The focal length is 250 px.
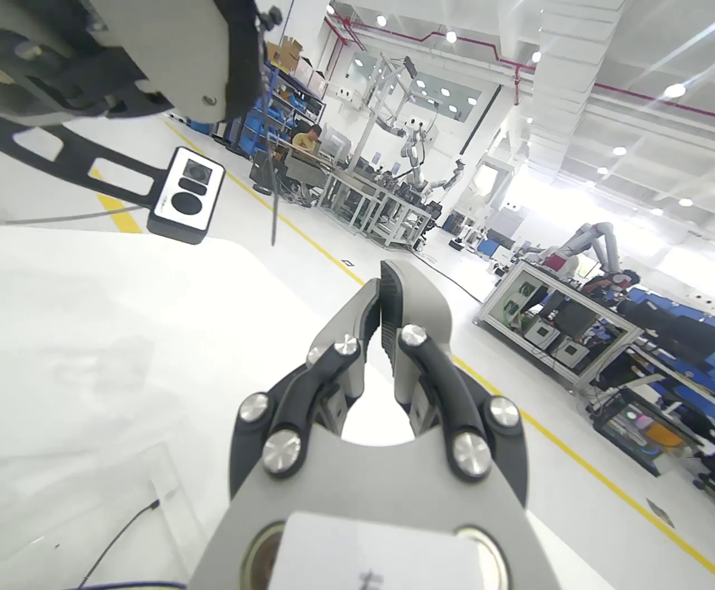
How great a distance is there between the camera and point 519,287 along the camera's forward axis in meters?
2.792

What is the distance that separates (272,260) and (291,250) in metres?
0.320

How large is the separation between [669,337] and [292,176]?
4.539 metres

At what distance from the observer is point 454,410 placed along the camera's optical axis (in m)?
0.065

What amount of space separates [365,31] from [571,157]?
17.891 feet

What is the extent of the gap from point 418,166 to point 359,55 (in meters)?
4.300

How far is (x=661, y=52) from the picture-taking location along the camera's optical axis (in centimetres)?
331.4

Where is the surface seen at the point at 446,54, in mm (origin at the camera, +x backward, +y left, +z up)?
(-5468, -1476, 4862)

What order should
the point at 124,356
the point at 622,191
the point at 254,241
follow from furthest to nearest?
1. the point at 622,191
2. the point at 254,241
3. the point at 124,356

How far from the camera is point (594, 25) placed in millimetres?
3021

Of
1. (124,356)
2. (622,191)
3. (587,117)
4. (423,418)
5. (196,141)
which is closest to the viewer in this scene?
(423,418)

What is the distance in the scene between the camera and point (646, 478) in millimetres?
1891

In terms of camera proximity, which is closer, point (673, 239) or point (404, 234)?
point (404, 234)

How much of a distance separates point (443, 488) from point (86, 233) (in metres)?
0.566

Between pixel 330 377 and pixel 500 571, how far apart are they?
2.01 inches

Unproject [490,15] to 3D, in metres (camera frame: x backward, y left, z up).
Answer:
(-4.135, -1.859, 4.318)

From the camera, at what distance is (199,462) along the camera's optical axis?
221 mm

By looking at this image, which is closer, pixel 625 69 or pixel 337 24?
pixel 625 69

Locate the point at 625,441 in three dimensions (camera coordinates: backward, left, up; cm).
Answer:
(-205.0, -203.2, -136.1)

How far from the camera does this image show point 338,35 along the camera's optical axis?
18.732 feet

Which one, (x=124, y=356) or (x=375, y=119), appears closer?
(x=124, y=356)

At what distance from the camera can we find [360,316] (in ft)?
0.320

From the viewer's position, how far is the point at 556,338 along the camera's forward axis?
8.808 ft
